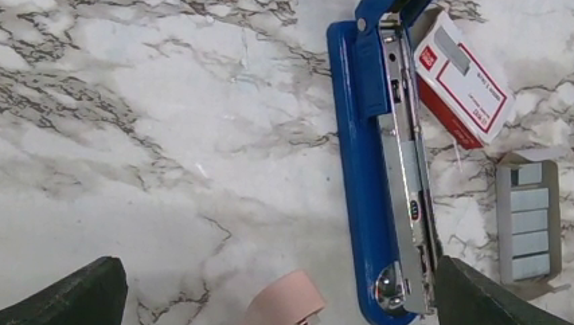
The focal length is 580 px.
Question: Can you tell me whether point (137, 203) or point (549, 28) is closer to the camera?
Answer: point (137, 203)

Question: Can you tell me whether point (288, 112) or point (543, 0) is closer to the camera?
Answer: point (288, 112)

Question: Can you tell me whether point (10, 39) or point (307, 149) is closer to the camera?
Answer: point (10, 39)

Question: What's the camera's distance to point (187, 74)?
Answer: 25.0cm

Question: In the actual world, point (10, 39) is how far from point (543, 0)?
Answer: 29.8cm

